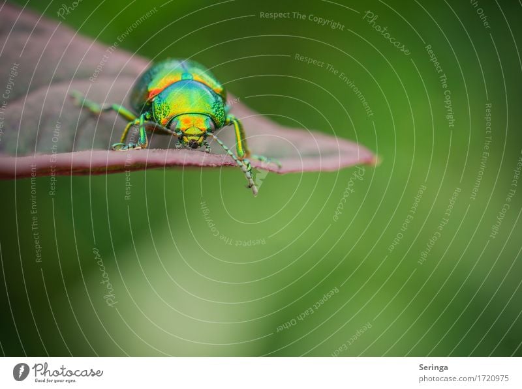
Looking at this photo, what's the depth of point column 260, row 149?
1.5 inches
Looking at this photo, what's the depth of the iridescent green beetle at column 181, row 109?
1.4 inches
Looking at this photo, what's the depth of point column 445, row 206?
1.7 inches
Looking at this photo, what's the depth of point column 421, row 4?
1.7 inches
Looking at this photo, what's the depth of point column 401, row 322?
1.6 inches
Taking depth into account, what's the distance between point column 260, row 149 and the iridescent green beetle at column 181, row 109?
0.2 inches
